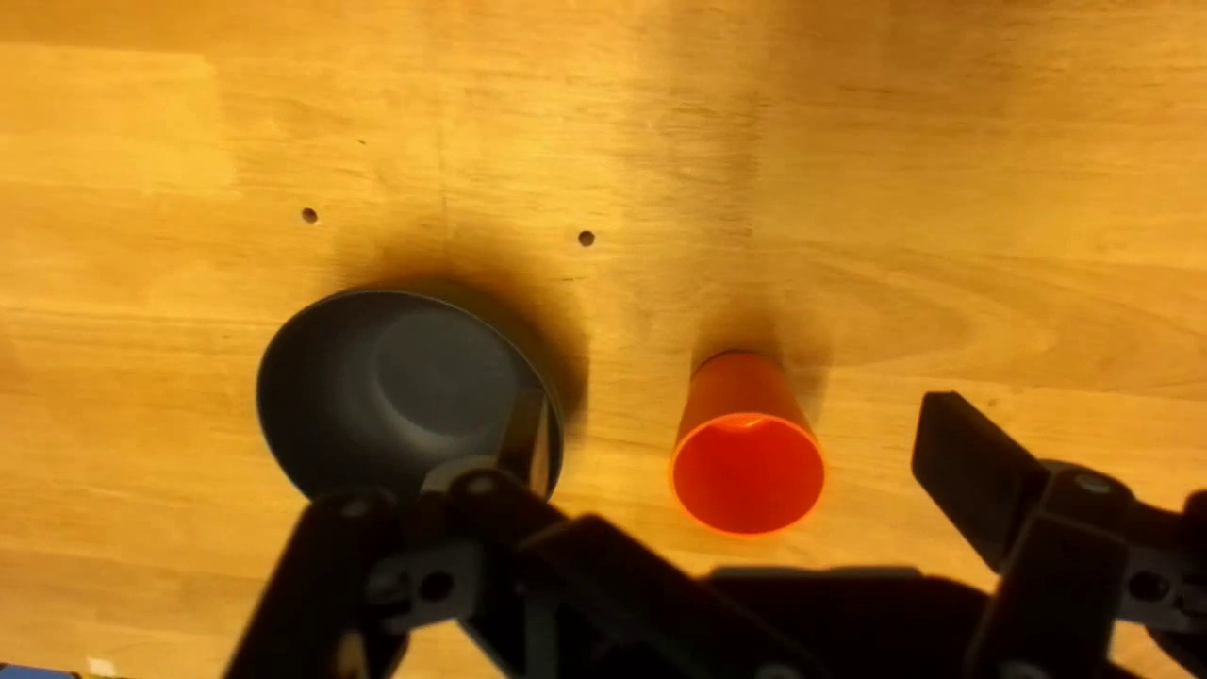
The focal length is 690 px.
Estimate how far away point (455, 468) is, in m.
0.450
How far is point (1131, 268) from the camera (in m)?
0.360
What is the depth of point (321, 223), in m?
0.400
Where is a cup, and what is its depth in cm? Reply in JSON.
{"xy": [748, 470], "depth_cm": 38.8}
